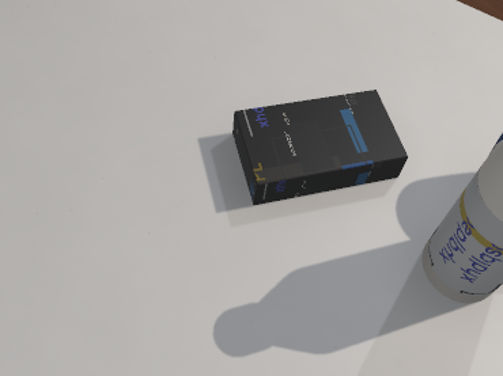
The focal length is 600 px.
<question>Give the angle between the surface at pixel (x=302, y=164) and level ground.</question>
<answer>Approximately 0°</answer>
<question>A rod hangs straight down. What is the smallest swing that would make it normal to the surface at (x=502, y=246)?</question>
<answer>Approximately 90°</answer>
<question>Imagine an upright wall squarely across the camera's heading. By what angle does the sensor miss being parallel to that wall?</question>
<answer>Approximately 59°</answer>
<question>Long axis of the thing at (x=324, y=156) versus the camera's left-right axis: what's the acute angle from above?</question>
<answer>Approximately 14°</answer>
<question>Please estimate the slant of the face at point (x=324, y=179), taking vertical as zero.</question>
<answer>Approximately 1°</answer>
